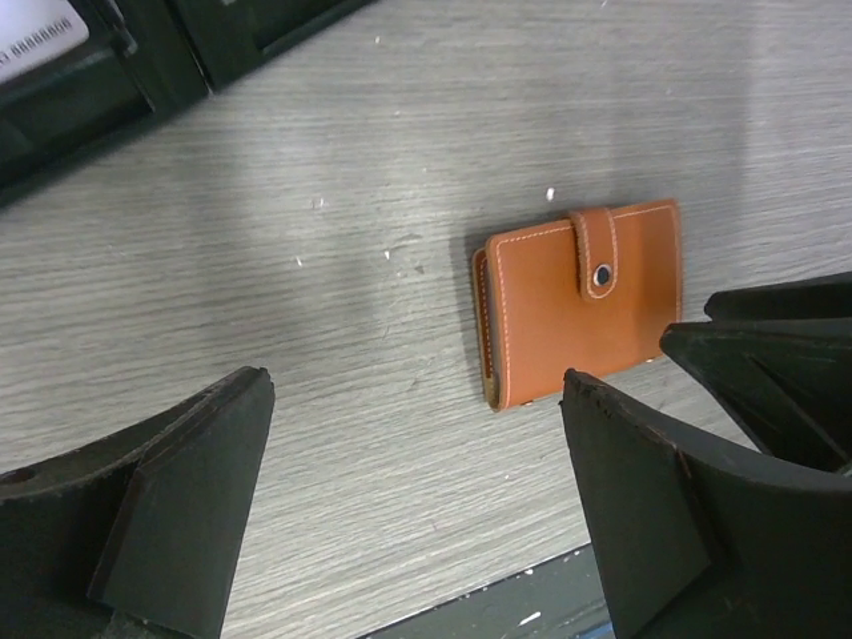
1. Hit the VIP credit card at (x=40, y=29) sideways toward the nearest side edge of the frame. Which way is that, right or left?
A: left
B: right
A
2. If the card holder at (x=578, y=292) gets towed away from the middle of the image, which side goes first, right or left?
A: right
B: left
A
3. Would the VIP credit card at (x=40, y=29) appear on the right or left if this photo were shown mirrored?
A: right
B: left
A
